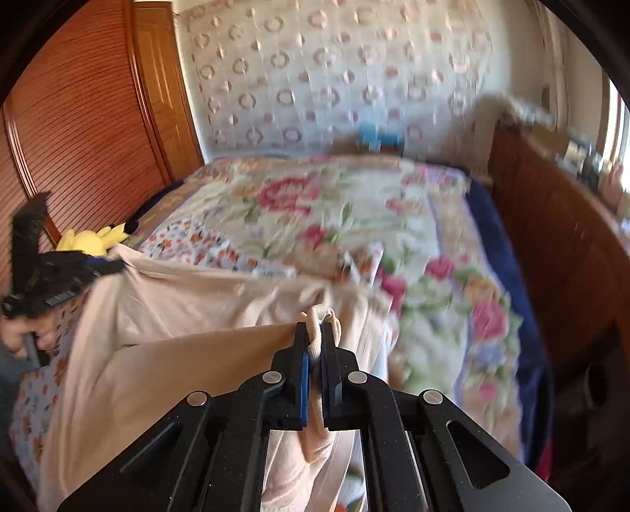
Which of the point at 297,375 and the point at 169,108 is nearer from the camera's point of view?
the point at 297,375

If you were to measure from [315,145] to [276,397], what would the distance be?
178.2 cm

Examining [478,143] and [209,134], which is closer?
[478,143]

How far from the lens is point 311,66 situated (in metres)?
1.182

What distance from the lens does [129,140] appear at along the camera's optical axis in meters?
0.880

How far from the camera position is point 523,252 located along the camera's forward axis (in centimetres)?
88.0

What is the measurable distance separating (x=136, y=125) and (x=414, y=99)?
64.46 inches

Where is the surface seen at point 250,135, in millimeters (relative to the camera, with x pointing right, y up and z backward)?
(-470, 999, -1634)

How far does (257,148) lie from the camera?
1.702m

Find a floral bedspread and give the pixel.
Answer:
(315, 205)

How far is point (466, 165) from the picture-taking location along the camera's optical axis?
138.2cm

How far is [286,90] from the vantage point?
1.338m

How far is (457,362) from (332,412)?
38.3 centimetres

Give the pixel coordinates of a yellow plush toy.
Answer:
(91, 240)

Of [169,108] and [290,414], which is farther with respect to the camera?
[169,108]

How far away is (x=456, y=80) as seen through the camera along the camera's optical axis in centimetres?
100.5

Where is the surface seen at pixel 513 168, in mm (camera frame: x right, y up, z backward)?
(1096, 549, -938)

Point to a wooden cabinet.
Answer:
(551, 221)

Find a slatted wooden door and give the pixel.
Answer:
(79, 118)

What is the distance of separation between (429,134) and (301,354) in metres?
1.723

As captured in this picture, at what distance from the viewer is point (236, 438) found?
5.1 centimetres

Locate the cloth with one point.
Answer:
[189, 355]
